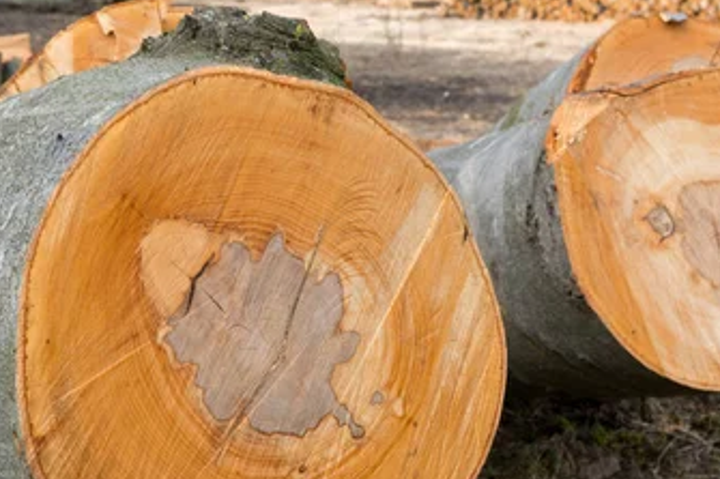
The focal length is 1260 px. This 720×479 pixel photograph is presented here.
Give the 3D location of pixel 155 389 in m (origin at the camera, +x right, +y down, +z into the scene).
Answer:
(-0.30, 0.22, 1.85)

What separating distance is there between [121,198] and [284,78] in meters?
0.33

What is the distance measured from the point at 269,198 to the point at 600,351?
1389mm

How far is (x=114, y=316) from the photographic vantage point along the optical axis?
71.1 inches

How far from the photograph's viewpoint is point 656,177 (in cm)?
310

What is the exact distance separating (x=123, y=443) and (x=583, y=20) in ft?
47.6

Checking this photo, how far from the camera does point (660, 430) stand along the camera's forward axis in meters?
3.97

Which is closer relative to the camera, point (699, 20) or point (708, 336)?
point (708, 336)

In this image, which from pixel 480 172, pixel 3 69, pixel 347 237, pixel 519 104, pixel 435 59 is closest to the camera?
pixel 347 237

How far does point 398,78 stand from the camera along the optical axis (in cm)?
1137

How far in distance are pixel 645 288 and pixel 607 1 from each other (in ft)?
42.6

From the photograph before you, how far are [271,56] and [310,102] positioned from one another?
0.61 m

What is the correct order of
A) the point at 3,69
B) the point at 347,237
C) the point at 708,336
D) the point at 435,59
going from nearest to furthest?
the point at 347,237, the point at 708,336, the point at 3,69, the point at 435,59

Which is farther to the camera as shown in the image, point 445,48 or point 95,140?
point 445,48

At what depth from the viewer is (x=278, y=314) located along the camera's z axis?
1989 millimetres

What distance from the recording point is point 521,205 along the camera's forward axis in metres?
3.19

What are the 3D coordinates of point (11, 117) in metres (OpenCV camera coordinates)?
(-0.60, -0.21, 2.14)

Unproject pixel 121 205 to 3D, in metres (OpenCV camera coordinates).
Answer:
(-0.35, -0.05, 1.81)

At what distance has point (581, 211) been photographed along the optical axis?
118 inches

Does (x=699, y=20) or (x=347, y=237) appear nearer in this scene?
(x=347, y=237)

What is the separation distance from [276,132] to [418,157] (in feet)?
0.96

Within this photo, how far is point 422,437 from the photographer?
217cm

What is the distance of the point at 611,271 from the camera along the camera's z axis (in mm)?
2996
